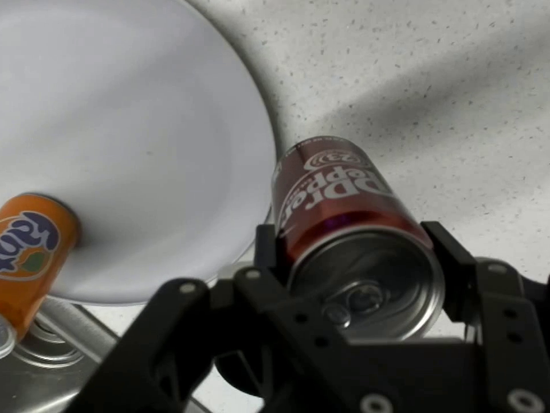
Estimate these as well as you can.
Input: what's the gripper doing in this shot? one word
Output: Grasping
Input: Find the distance between the surface at (408, 63) and the camera.
Output: Along the camera's viewing axis, the surface at (408, 63) is 0.275 meters out.
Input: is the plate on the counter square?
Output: No, the plate is round.
Input: For this image, determine the depth of the surface at (172, 328).
Output: The surface at (172, 328) sits 0.100 meters from the camera.
Input: Tell me whether the Dr Pepper can @ (342, 195) is closer to the camera than the surface at (53, 159). Yes or no?
Output: Yes
Input: The surface at (8, 252) or the surface at (229, 210), which one's closer?
Output: From the camera's viewpoint, the closer of the surface at (229, 210) and the surface at (8, 252) is the surface at (8, 252).
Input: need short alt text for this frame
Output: Gripper at a soda can beside a plate
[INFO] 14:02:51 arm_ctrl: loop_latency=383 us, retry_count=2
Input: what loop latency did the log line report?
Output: 383 us
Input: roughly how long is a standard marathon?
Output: About 42.2 km
